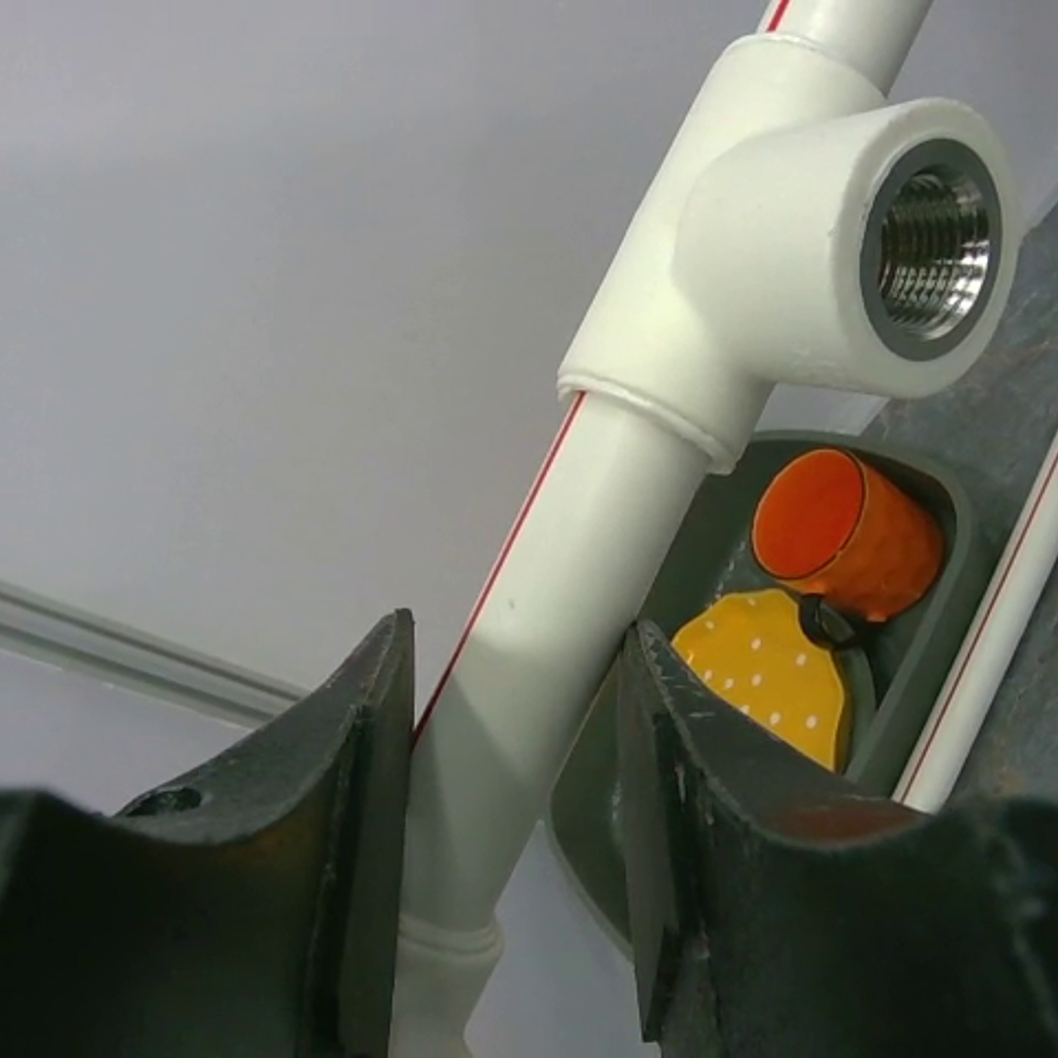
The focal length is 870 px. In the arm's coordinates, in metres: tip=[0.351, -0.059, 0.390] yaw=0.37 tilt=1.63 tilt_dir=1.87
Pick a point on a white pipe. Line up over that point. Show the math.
White pipe: at (554, 574)
Where the gripper would land: (522, 642)
Gap right in the picture ≈ 0.018 m
Gap up in the picture ≈ -0.001 m
Picture right, in the arm's axes = (cos(yaw), sin(yaw)) = (cos(0.37), sin(0.37)) = (0.932, 0.362)
Picture up, in the arm's axes = (-sin(yaw), cos(yaw)) = (-0.362, 0.932)
Move = gap right × picture right + gap up × picture up = 0.018 × (0.932, 0.362) + (-0.001) × (-0.362, 0.932) = (0.017, 0.006) m
Target = tip + move = (0.351, -0.059) + (0.017, 0.006) = (0.368, -0.053) m
Length of the move = √(0.017² + 0.006²) = 0.018 m
Lined up to begin with (within 0.02 m)? 0.018 < 0.02, so yes
